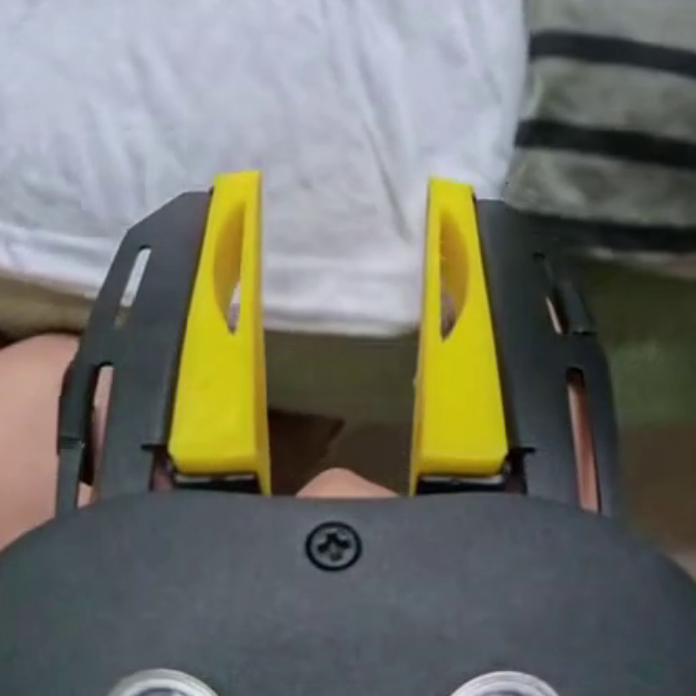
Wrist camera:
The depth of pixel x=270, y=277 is 20.4 centimeters.
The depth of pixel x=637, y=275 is 19.3 centimeters.
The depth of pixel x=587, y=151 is 14.8 centimeters.
